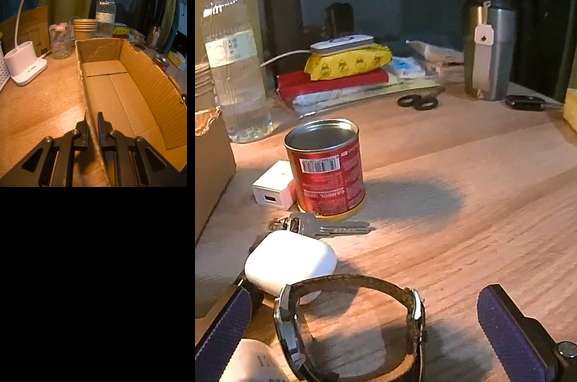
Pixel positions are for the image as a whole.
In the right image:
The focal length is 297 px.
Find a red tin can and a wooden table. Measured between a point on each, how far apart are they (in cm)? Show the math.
Red tin can: at (328, 172), depth ≈ 19.9 cm
Wooden table: at (537, 196), depth ≈ 22.7 cm
Gap across the image ≈ 17.6 cm
Depth gap = 22.7 - 19.9 = 2.8 cm
Straight-line distance = √(gap across the image² + depth gap²) = √(17.6² + 2.8²) = 17.8 cm
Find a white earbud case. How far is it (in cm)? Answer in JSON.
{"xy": [292, 263], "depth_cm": 16.4}
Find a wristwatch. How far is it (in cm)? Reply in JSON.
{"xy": [352, 336], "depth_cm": 14.8}
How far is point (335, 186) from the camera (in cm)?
20.7
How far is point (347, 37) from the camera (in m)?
0.45
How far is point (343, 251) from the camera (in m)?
0.20
